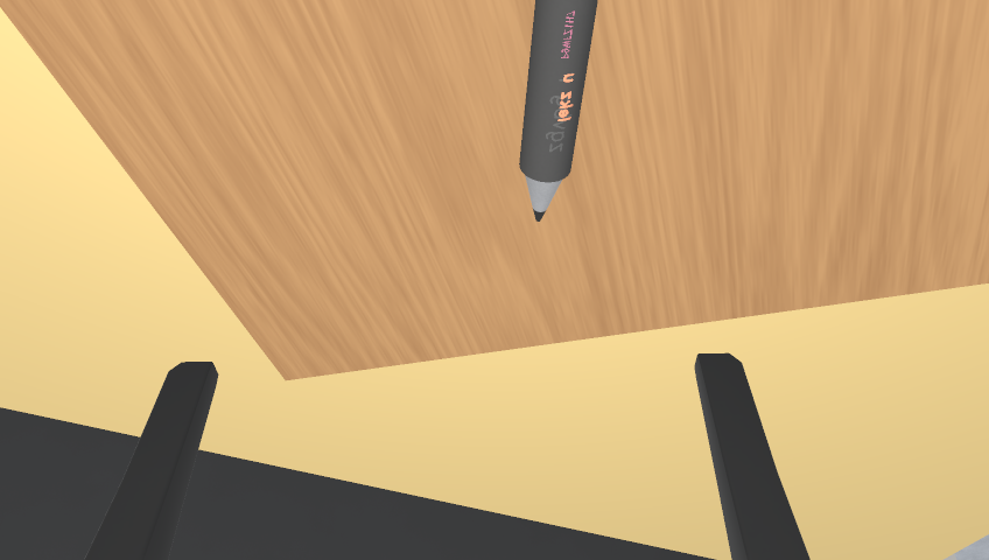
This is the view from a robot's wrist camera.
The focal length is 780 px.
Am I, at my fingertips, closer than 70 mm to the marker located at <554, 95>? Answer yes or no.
No
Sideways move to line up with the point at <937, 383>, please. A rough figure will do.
Right: 176 mm
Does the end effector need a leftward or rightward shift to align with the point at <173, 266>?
Left
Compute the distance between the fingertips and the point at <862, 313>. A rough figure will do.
Around 213 mm
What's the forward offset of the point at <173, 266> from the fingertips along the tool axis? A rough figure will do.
Around 125 mm
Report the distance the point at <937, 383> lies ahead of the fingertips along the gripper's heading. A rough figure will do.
Around 110 mm
